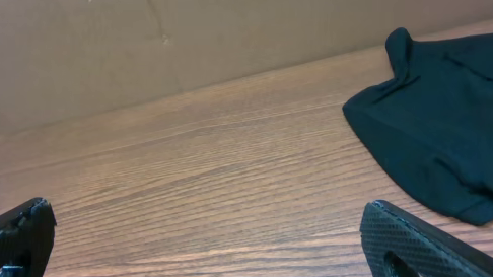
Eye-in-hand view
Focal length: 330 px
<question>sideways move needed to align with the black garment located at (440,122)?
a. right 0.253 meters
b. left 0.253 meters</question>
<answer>a. right 0.253 meters</answer>
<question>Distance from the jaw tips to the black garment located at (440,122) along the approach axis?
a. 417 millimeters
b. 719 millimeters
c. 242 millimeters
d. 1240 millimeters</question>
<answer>c. 242 millimeters</answer>
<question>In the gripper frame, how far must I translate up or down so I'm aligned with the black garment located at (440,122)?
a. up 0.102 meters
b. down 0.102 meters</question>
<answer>b. down 0.102 meters</answer>
